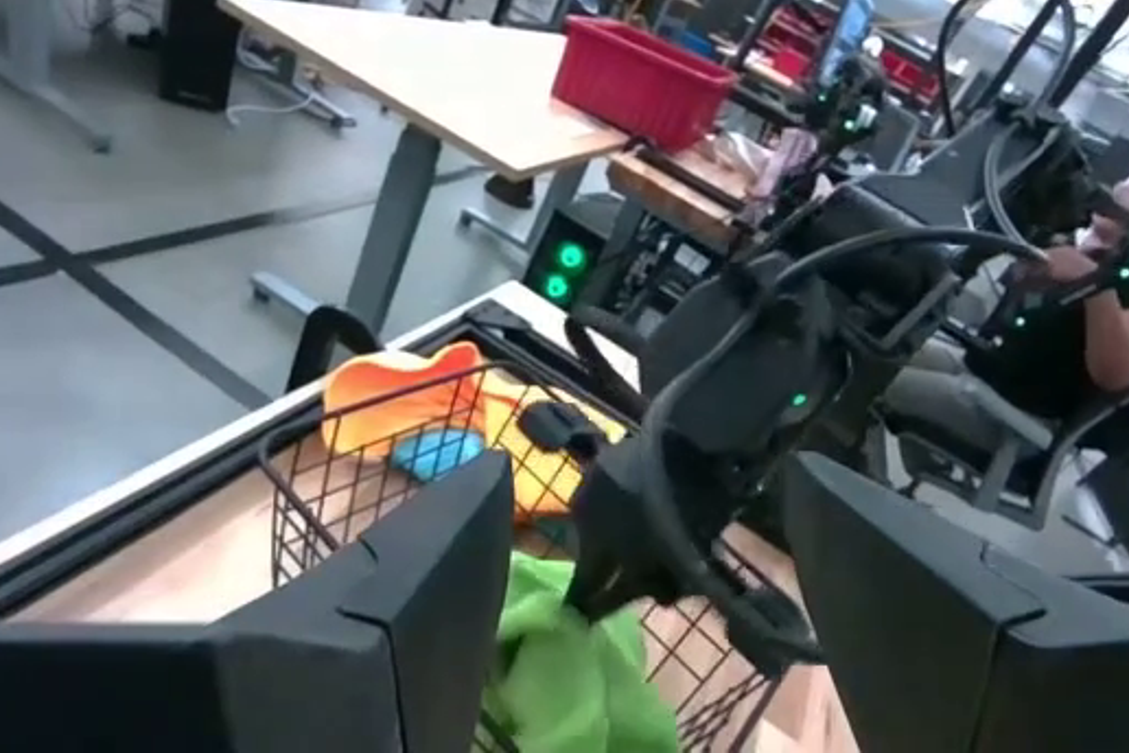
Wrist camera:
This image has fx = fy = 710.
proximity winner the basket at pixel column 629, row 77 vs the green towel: green towel
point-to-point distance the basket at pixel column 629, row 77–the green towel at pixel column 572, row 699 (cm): 182.0
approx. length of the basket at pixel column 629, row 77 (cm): 46.2
